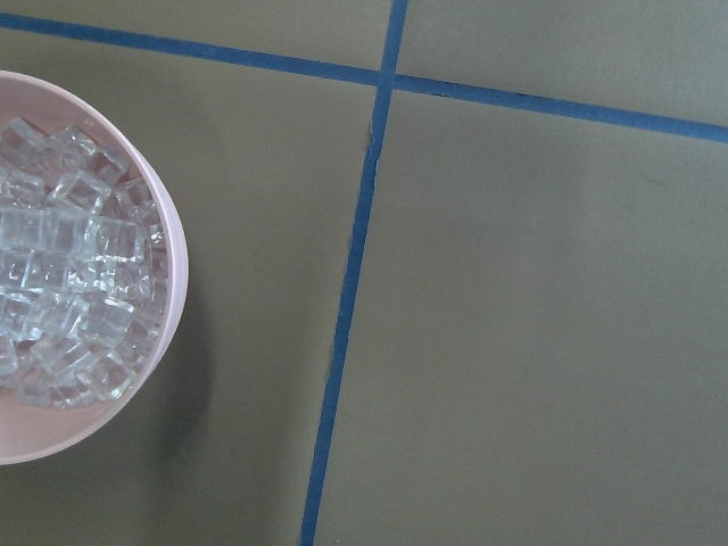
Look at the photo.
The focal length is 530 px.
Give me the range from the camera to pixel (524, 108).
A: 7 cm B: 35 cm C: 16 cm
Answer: B
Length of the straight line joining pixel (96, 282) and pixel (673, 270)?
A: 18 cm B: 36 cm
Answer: B
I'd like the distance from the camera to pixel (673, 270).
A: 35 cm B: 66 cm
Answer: A
